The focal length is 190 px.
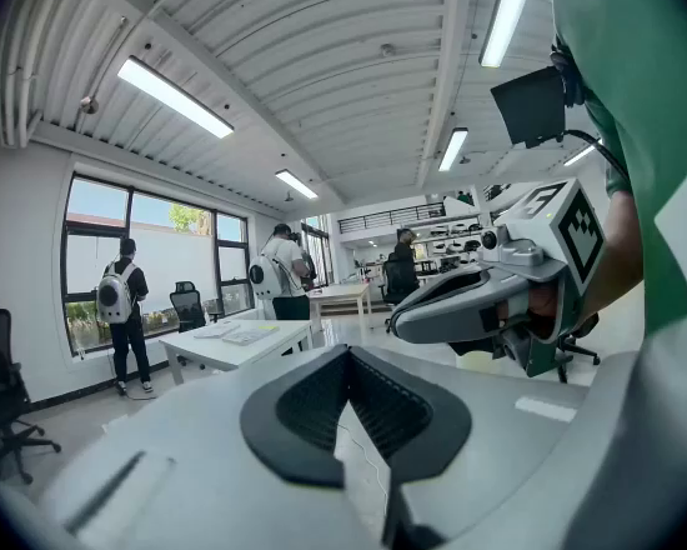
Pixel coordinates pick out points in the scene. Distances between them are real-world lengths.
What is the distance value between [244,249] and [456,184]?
17.473 feet

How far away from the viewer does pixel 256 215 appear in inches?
164.26

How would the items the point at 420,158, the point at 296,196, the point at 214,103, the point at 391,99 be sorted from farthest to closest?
the point at 296,196
the point at 420,158
the point at 391,99
the point at 214,103

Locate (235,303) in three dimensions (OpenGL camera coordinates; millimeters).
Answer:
(-2326, -644, -3760)

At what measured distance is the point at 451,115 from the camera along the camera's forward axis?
6.116 feet

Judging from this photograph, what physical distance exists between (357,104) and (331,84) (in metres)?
0.444

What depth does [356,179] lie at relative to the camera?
144.96 inches

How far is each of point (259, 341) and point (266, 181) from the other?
3.239 m

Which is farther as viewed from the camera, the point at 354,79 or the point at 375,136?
the point at 375,136

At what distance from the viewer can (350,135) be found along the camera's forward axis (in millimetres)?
2248

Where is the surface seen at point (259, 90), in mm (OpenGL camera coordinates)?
(-838, 1768, -1232)

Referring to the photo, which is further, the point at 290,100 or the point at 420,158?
the point at 420,158

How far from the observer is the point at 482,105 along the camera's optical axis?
159.9 centimetres

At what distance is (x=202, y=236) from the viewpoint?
3.135 m

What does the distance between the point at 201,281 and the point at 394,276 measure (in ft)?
11.415

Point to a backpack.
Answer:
(115, 301)

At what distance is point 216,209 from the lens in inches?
130.97

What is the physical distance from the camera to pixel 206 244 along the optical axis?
10.557ft
